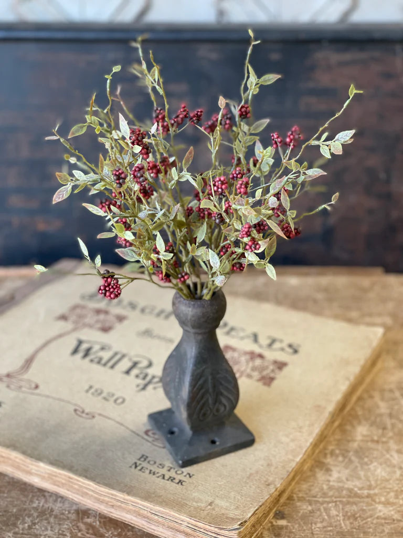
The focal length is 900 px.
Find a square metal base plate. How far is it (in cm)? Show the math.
Pixel: (200, 439)
Edge pixels: (152, 428), (252, 443)
Size in the image = sqrt((252 - 152)**2 + (443 - 428)**2) = 101 px
Physical size ~ 9.1 cm
Depth = focal length * physical size / size in the image = 900 * 9.1 / 101 = 81.1 cm
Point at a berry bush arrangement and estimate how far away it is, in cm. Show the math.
Pixel: (218, 197)
Edge pixels: (54, 200), (350, 141)
Size in the image = sqrt((350 - 54)**2 + (200 - 141)**2) = 302 px
Physical size ~ 24.5 cm
Depth = focal length * physical size / size in the image = 900 * 24.5 / 302 = 73.0 cm
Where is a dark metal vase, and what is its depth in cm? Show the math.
Pixel: (200, 389)
Edge pixels: (197, 300), (201, 460)
Size in the image = sqrt((201 - 197)**2 + (460 - 300)**2) = 160 px
Physical size ~ 14.2 cm
Depth = focal length * physical size / size in the image = 900 * 14.2 / 160 = 79.9 cm
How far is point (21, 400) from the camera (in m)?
0.882
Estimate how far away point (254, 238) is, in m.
0.707
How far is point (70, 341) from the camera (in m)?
1.003
